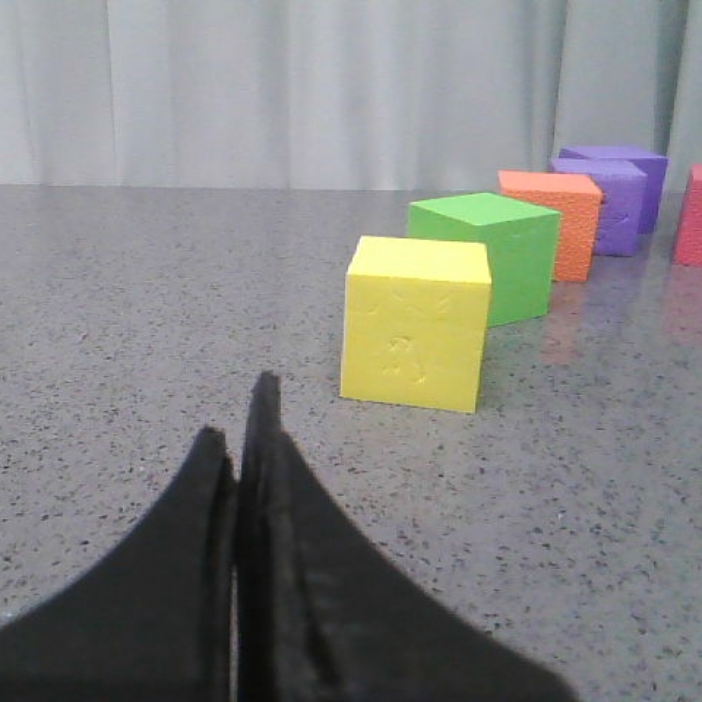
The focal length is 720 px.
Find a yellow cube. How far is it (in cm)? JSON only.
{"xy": [417, 293], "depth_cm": 30.5}
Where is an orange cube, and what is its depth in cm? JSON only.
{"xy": [569, 193], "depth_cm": 45.7}
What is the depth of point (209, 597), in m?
0.07
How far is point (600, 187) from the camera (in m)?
0.51
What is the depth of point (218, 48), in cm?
71.5
